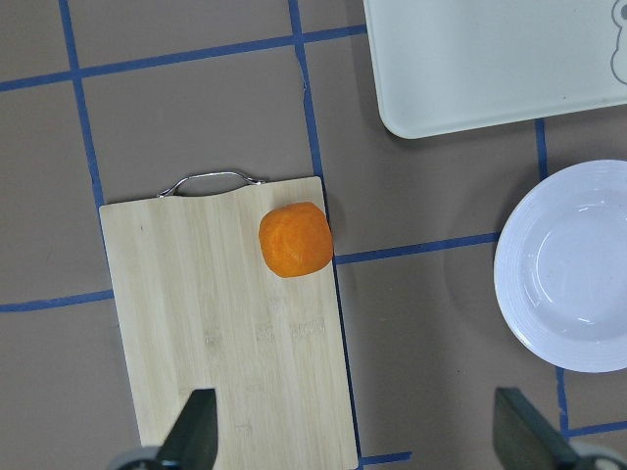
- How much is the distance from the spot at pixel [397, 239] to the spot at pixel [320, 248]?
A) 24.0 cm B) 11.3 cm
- B)
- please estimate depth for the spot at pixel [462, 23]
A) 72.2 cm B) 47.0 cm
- B)
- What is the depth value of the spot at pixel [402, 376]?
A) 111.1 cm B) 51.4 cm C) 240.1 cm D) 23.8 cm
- B)
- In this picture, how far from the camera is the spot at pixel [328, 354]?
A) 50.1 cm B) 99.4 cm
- A)
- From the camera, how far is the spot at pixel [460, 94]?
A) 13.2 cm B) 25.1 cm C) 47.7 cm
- C)
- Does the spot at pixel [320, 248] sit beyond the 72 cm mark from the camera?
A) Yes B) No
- B)
